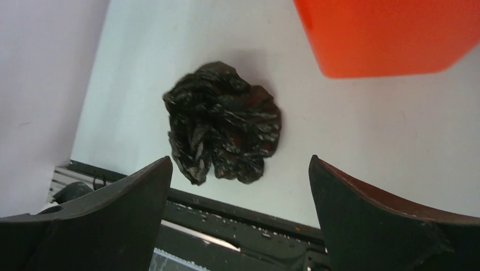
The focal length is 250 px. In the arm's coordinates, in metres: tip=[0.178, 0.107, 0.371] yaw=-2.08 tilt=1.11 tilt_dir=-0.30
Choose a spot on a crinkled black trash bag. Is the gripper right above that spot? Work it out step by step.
Crinkled black trash bag: at (225, 115)
Where the gripper would land: (315, 173)
Error right in the picture ≈ -0.164 m
Error up in the picture ≈ 0.119 m
Picture right, in the arm's axes = (cos(yaw), sin(yaw)) = (cos(-2.08), sin(-2.08)) = (-0.487, -0.873)
Picture up, in the arm's axes = (-sin(yaw), cos(yaw)) = (0.873, -0.487)
Move = error right · picture right + error up · picture up = -0.164 · (-0.487, -0.873) + 0.119 · (0.873, -0.487) = (0.184, 0.085) m
Target = tip + move = (0.178, 0.107) + (0.184, 0.085) = (0.362, 0.192) m
Distance to move = √(0.184² + 0.085²) = 0.203 m
Lined up (within 0.02 m)? 0.203 ≥ 0.02, so no
